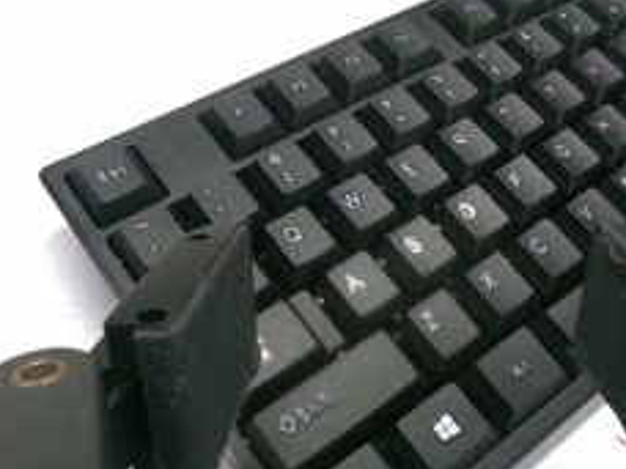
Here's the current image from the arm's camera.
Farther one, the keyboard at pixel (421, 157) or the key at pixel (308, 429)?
the keyboard
